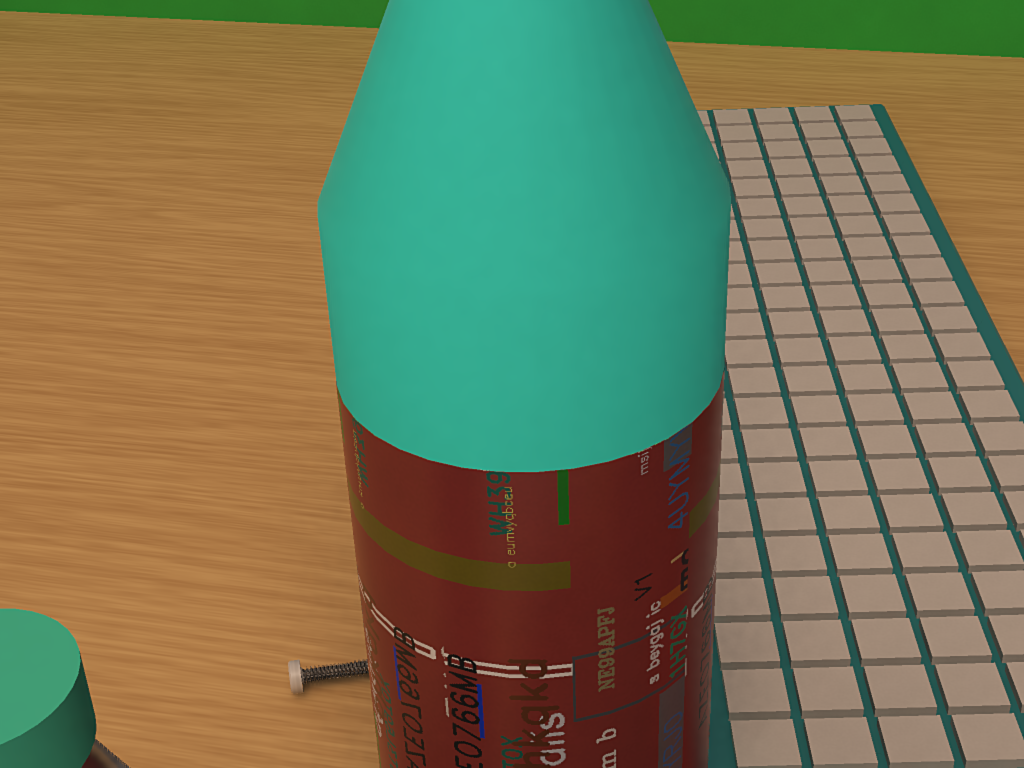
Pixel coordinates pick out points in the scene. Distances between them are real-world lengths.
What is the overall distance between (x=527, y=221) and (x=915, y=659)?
225 millimetres

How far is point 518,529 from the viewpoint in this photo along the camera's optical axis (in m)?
0.29

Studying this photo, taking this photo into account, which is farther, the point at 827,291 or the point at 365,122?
the point at 827,291

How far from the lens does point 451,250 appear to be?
26.2 cm

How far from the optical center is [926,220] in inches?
25.65

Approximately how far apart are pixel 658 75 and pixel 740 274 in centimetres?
35.0

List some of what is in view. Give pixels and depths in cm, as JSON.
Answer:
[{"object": "bolt", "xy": [322, 673], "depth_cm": 45.3}]

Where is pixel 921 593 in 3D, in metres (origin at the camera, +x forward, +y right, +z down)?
(0.452, 0.116, 0.059)

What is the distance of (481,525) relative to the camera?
0.947 feet

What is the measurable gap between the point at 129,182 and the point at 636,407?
52.2 cm

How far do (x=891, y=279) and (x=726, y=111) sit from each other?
0.17 metres

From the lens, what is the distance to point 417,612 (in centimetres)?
30.8

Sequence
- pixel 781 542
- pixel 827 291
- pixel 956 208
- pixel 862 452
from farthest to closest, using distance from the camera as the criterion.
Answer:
pixel 956 208 → pixel 827 291 → pixel 862 452 → pixel 781 542

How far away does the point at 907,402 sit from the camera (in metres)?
0.53

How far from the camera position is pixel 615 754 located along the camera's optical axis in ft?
1.06

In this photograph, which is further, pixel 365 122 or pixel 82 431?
pixel 82 431

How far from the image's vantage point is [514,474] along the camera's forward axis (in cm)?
28.1

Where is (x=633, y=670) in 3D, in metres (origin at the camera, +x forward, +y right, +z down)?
(0.312, 0.024, 0.056)
